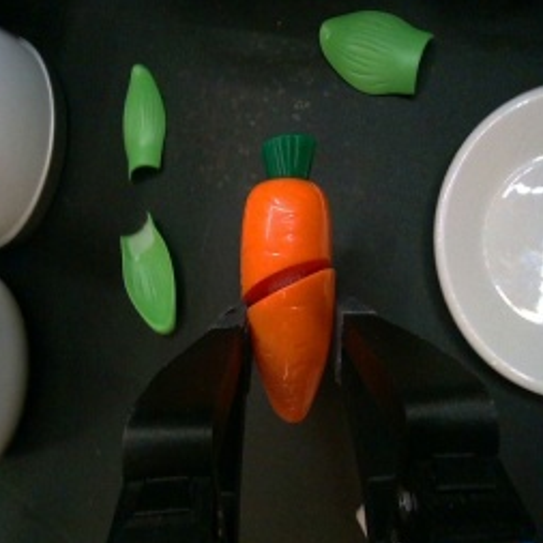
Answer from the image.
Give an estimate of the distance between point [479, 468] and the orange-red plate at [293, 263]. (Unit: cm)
not visible
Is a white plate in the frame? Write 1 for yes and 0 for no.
1
